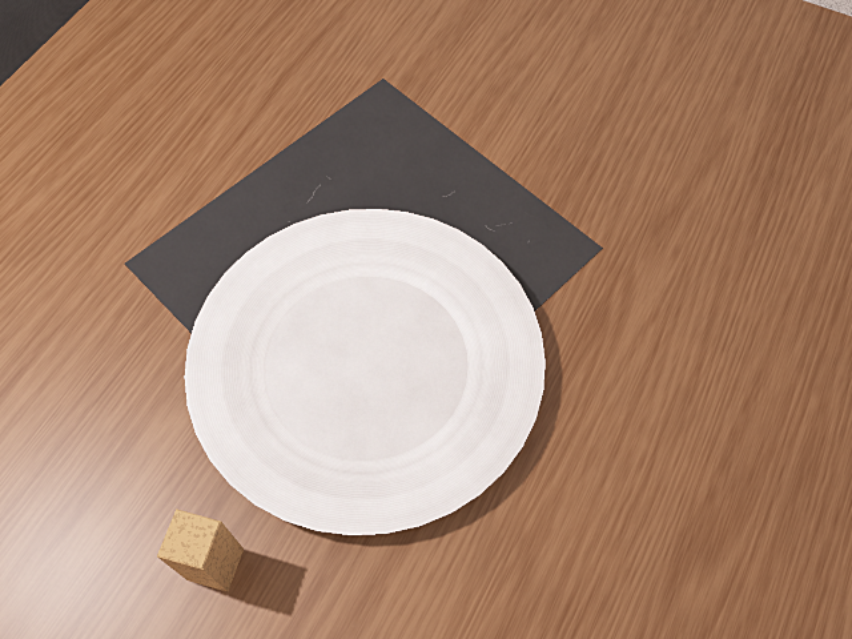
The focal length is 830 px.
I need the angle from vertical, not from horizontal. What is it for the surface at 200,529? About 90°
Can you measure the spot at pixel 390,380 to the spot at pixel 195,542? About 0.178 m
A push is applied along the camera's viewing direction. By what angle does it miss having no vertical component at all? About 62°
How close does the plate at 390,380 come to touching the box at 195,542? About 0.025 m
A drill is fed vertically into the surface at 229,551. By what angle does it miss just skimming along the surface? About 0°
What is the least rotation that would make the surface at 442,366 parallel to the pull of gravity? About 90°
